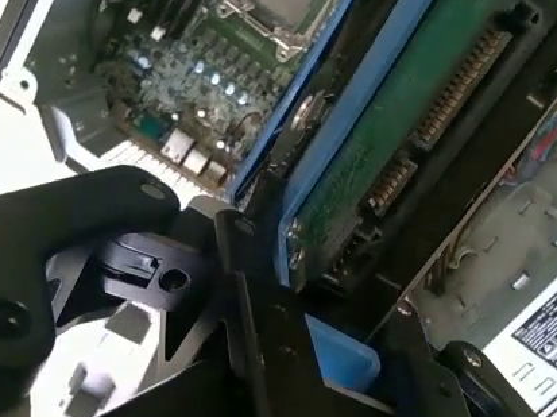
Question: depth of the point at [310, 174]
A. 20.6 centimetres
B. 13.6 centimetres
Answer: B.

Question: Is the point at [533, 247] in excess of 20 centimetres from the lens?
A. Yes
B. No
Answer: A.

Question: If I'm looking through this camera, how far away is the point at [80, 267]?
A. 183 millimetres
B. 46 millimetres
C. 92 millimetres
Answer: C.

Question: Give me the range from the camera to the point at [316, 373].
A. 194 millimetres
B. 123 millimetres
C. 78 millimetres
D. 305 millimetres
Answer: C.

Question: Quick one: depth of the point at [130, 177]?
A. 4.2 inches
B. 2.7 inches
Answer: A.

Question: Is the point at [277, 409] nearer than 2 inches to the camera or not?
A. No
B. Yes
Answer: A.

